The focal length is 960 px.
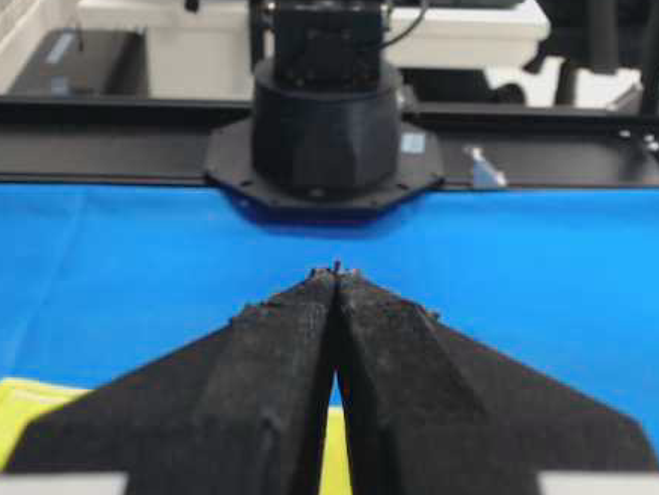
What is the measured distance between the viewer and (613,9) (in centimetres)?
199.5

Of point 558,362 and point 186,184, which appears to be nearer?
point 558,362

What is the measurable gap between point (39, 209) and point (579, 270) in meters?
0.436

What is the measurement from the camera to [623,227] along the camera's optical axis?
0.778 metres

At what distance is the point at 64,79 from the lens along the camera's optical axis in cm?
160.7

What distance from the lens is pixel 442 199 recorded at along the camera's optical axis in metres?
0.815

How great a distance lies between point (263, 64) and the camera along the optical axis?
0.836 meters

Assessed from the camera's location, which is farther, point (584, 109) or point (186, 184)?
point (584, 109)

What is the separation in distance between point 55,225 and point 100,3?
96.7cm

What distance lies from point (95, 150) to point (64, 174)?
5.3 centimetres

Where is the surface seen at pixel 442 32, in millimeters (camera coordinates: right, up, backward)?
(166, 316, -1418)

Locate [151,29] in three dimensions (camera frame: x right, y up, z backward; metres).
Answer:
(-0.312, 0.383, -1.684)

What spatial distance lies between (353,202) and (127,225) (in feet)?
0.601

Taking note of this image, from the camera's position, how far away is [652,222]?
2.577ft

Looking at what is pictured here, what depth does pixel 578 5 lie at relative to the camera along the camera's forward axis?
2073 millimetres

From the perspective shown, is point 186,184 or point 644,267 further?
point 186,184

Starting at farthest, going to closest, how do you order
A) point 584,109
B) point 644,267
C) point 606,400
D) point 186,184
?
point 584,109, point 186,184, point 644,267, point 606,400

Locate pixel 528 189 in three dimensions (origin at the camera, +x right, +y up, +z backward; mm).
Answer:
(171, 50, -827)

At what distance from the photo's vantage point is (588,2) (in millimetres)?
2006

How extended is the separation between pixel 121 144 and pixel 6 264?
22.6 cm

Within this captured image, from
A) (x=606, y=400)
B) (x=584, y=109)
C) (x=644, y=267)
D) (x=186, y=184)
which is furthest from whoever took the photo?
(x=584, y=109)

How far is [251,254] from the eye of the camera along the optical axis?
734 millimetres

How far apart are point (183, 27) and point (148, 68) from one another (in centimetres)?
11.7
